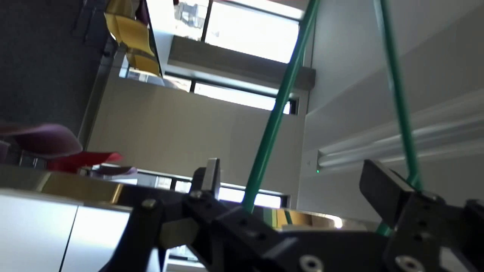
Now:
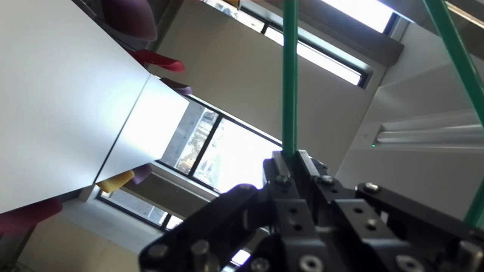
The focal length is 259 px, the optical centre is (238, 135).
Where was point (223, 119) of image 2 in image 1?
[177, 182]
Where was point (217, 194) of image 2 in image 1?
[195, 261]
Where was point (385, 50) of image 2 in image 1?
[302, 77]
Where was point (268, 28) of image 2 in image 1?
[196, 84]
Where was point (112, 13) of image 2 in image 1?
[27, 141]
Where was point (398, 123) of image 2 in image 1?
[331, 147]
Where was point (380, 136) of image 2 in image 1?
[321, 161]
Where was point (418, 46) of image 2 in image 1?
[326, 69]
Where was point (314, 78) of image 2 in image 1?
[251, 118]
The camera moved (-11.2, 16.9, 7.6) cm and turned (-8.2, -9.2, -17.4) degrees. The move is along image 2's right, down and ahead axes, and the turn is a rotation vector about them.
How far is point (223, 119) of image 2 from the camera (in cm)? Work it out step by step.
In image 1: (177, 182)
Lens distortion: small
Corrected for the turn = (177, 182) rotated by (8.2, 9.2, 17.4) degrees = (214, 131)
Parallax in y = 131 - 119 = 12 px
Pixels from centre = 131 - 135 = -4 px
Depth = (focal length * move down - pixels from centre * move ahead) / parallax = (259 * 16.9 - (-4) * 7.6) / 12 = (4377.1 - (-30.4)) / 12 = 4407.5 / 12 = 367.3 cm
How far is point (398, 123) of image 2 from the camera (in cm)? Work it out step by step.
In image 1: (331, 147)
Lens distortion: small
Corrected for the turn = (331, 147) rotated by (8.2, 9.2, 17.4) degrees = (377, 146)
Parallax in y = 146 - 123 = 23 px
Pixels from centre = 146 - 135 = 11 px
Depth = (focal length * move down - pixels from centre * move ahead) / parallax = (259 * 16.9 - 11 * 7.6) / 23 = (4377.1 - 83.6) / 23 = 4293.5 / 23 = 186.7 cm
